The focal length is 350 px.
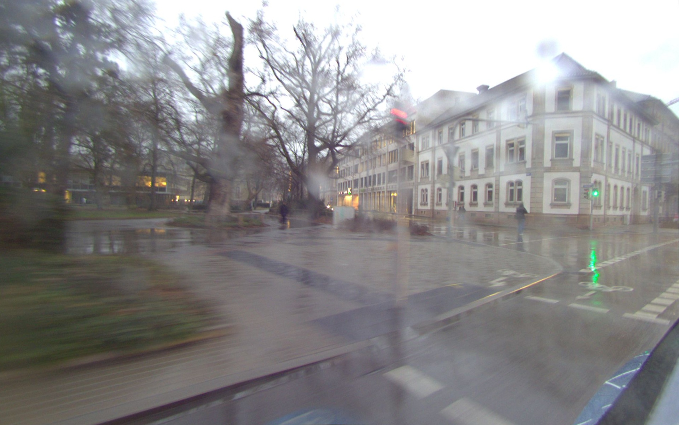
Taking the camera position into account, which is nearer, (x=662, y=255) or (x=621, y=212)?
(x=662, y=255)

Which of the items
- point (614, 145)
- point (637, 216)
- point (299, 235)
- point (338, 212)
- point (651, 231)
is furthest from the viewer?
point (637, 216)

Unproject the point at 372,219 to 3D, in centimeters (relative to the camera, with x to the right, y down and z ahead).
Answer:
(225, 64, 2115)

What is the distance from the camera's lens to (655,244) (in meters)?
14.6

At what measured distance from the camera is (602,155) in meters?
30.2

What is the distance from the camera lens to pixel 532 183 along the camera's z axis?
3072 centimetres

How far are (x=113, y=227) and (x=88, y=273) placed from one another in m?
13.9

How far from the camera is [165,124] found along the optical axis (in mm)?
17833

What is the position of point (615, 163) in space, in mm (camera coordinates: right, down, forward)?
(26495, -4133, 33184)

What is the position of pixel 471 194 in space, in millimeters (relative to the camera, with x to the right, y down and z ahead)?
(15508, -1486, 39712)

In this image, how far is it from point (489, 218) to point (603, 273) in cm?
2987

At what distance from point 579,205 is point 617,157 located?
30.8 feet

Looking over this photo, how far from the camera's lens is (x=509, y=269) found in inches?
348

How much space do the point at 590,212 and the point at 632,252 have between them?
772 inches

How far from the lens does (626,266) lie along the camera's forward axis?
9.41 meters

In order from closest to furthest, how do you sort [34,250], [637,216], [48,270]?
1. [48,270]
2. [34,250]
3. [637,216]

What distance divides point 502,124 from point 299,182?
26.3 metres

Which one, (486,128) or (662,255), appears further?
(486,128)

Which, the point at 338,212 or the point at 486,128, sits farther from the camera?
the point at 486,128

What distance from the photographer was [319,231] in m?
18.2

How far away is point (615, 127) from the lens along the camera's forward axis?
107ft

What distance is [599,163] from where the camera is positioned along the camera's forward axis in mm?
29769

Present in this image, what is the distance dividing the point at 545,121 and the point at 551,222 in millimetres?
8255
